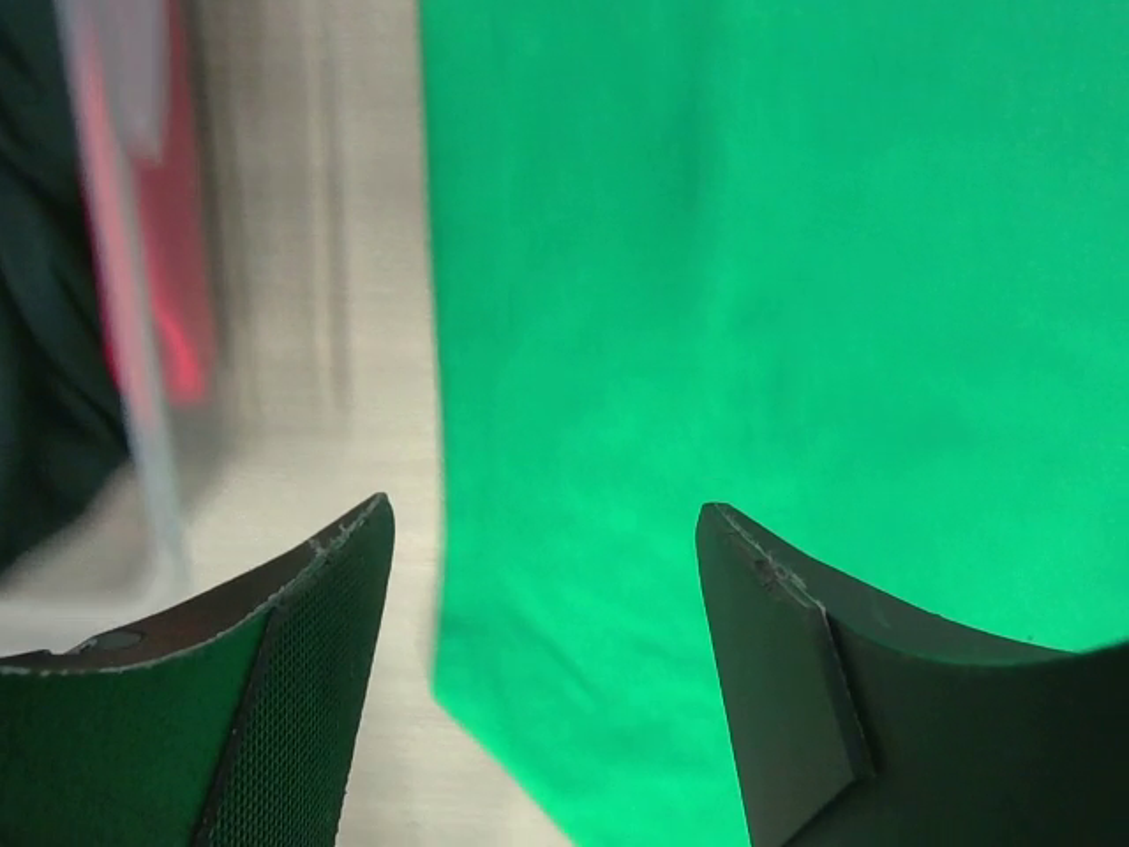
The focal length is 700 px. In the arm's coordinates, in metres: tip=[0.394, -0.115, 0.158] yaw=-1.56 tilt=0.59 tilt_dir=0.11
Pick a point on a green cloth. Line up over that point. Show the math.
Green cloth: at (782, 260)
Spot straight below the gripper: (575, 372)
Offset right in the picture ≈ 0.080 m
Offset up in the picture ≈ 0.046 m
Picture right, in the arm's axes = (cos(yaw), sin(yaw)) = (cos(-1.56), sin(-1.56)) = (0.011, -1.000)
Picture up, in the arm's axes = (-sin(yaw), cos(yaw)) = (1.000, 0.011)
Move = offset right · picture right + offset up · picture up = 0.080 · (0.011, -1.000) + 0.046 · (1.000, 0.011) = (0.047, -0.079) m
Target = tip + move = (0.394, -0.115) + (0.047, -0.079) = (0.441, -0.194) m
Distance to move = √(0.047² + (-0.079)²) = 0.092 m
Lined up already (within 0.02 m)? 0.092 ≥ 0.02, so no
